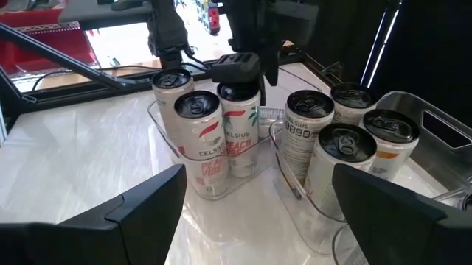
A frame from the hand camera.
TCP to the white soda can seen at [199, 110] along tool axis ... 16.7 cm
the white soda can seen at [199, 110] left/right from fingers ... left by 5.6 cm
